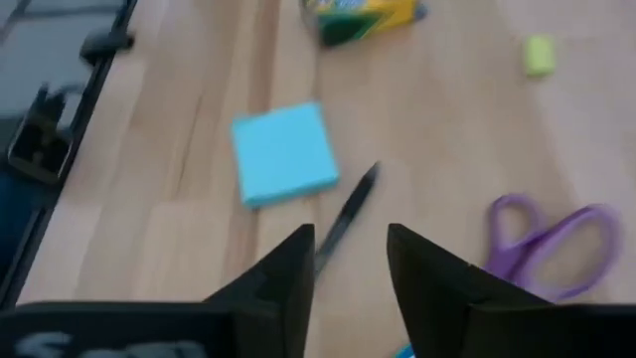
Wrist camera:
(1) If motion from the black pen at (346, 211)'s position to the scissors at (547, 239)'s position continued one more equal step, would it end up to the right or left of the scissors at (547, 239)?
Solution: right
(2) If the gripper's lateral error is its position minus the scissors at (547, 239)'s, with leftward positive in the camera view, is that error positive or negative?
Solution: positive
